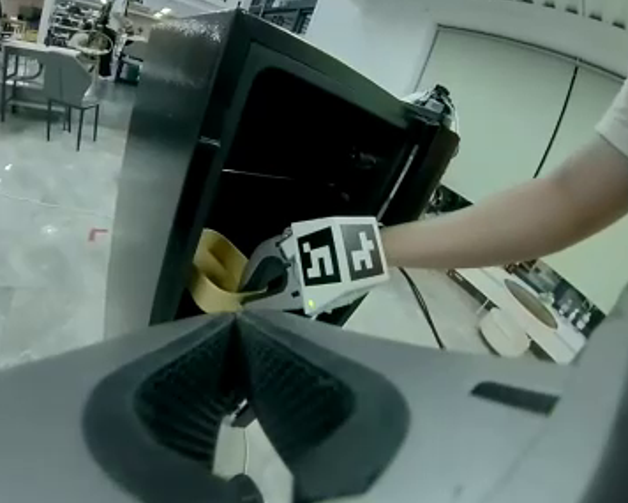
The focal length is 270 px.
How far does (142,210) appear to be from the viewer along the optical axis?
312mm

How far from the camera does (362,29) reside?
10.395 ft

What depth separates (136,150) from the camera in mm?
340

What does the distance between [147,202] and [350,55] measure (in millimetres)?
4287

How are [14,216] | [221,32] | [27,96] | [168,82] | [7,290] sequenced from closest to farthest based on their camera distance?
1. [221,32]
2. [168,82]
3. [7,290]
4. [14,216]
5. [27,96]

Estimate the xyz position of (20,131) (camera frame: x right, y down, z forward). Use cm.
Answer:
(-257.2, -92.3, 127.0)

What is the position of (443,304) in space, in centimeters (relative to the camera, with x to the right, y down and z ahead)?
(122.4, 52.5, 261.6)

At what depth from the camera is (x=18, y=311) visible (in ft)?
2.184

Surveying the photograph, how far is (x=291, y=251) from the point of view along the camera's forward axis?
31.5cm

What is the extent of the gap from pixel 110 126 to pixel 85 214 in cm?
181.8

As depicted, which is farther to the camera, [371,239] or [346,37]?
[346,37]

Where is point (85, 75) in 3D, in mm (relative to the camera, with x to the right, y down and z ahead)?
(-1674, -1272, 1206)

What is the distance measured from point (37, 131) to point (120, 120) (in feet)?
3.632

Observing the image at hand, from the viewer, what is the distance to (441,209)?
10.435ft

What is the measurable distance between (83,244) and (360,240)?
4.766 ft

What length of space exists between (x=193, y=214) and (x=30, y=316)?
1106mm

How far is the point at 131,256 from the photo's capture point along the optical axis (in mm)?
367

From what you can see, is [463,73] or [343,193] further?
[463,73]

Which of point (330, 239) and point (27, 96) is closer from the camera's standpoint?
point (330, 239)

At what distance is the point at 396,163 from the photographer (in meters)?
0.451

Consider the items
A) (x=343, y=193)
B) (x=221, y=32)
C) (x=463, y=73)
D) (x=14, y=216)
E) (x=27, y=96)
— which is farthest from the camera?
(x=463, y=73)

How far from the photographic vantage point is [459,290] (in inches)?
120.93

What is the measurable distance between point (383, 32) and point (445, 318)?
3.573 metres
